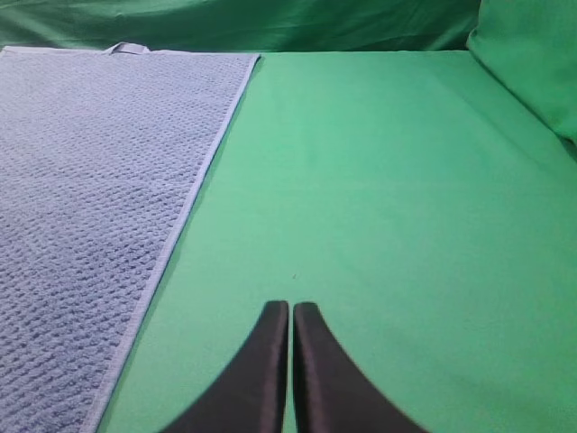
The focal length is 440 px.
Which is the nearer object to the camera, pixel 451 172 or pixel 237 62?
pixel 451 172

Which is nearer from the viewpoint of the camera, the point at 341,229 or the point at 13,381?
the point at 13,381

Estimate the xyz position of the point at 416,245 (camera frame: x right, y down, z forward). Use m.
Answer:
(0.094, 0.030, 0.328)

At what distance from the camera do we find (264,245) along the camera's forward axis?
1.088ft

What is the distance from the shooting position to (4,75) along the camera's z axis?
2.049 ft

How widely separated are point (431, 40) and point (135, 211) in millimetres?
522

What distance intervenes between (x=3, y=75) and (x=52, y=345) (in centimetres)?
51.5

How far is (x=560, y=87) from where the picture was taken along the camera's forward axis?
0.446m

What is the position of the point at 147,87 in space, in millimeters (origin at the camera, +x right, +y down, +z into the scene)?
(-182, -152, 576)

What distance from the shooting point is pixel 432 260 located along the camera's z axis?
315 millimetres

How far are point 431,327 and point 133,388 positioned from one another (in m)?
0.175

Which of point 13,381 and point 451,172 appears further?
point 451,172

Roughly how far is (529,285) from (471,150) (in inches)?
6.78

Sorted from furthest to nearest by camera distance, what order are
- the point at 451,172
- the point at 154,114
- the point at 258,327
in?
the point at 154,114 > the point at 451,172 > the point at 258,327

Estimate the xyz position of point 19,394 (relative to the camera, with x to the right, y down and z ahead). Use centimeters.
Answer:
(-14.6, 10.3, 24.2)

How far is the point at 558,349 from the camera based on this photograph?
0.841 feet

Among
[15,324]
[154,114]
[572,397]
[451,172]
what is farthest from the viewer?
[154,114]

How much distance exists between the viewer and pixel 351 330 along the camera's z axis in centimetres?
27.1

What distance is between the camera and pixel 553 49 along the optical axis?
18.16 inches

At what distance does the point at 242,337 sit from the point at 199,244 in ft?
0.301

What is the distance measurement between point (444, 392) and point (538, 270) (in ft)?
0.403

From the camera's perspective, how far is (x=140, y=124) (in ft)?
1.613

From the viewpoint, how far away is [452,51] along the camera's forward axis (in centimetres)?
64.1
